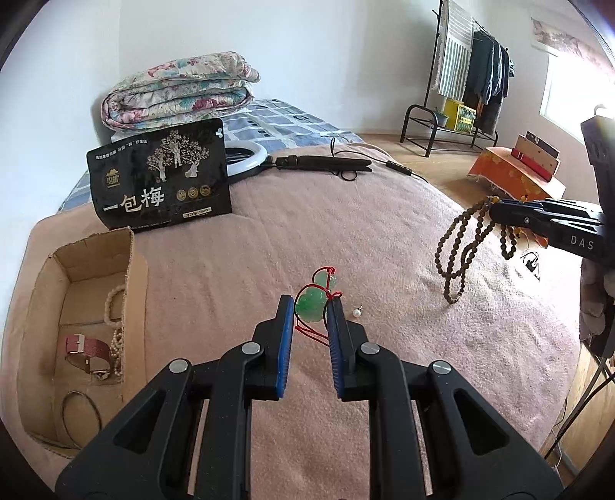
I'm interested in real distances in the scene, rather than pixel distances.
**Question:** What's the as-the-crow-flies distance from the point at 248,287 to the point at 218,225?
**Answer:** Around 12.9 cm, point to point.

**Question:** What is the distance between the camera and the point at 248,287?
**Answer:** 26.4 cm or so.

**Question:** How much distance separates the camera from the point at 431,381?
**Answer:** About 5.8 cm.

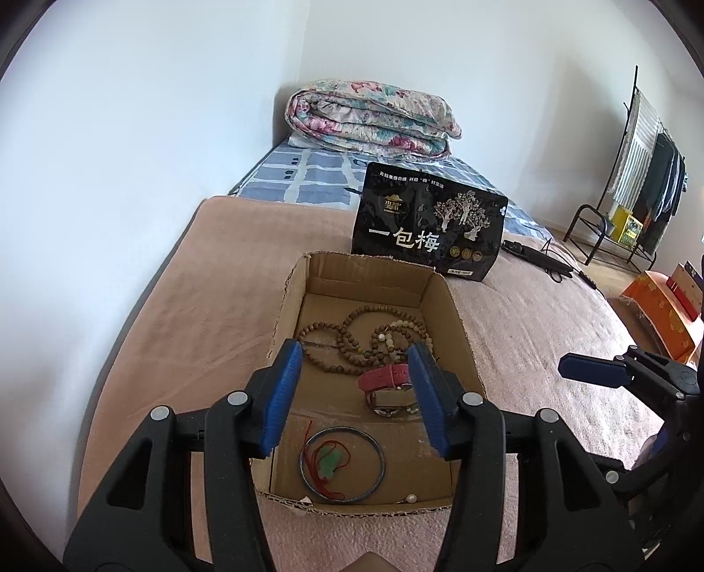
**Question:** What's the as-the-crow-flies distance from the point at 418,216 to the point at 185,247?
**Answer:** Around 36.5 cm, point to point.

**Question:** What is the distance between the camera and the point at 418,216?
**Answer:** 38.7 cm or so.

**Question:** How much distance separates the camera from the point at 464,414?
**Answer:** About 7.0 cm.

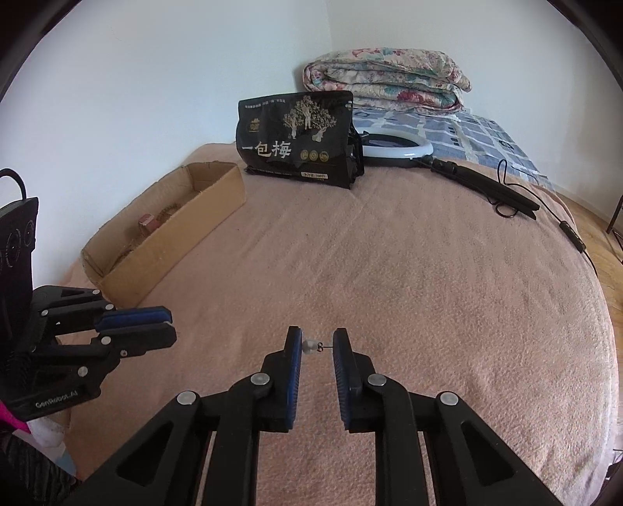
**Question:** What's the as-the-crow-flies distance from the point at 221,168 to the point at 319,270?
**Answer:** Around 24.9 cm, point to point.

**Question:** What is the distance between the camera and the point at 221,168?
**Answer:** 34.5 cm or so.

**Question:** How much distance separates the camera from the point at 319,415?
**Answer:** About 14.9 cm.

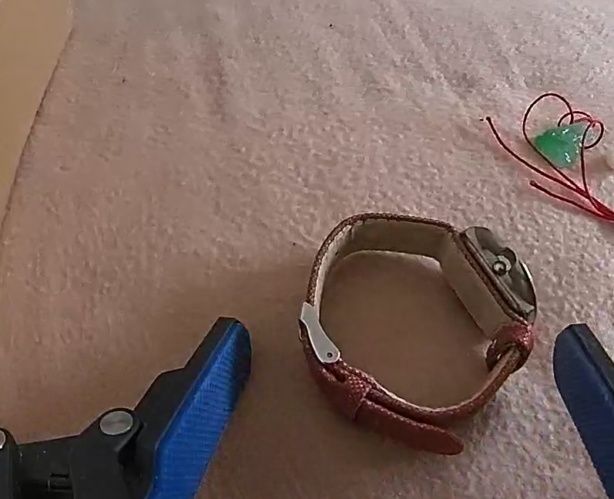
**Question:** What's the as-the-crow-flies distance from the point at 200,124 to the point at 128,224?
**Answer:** Around 4.8 cm, point to point.

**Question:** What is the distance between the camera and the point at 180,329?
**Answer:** 13.0 cm or so.

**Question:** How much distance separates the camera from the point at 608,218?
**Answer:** About 14.3 cm.

